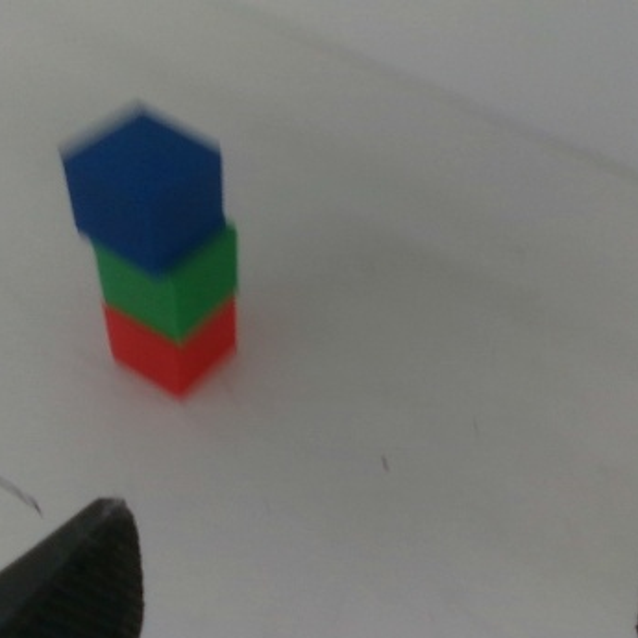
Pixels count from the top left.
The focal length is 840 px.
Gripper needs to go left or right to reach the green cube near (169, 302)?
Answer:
It's left for the green cube near (169, 302).
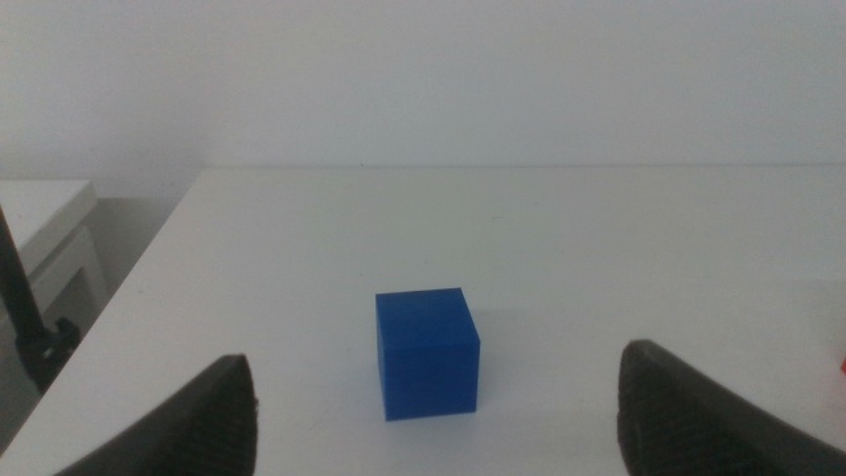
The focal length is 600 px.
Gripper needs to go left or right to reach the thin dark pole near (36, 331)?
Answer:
It's left for the thin dark pole near (36, 331).
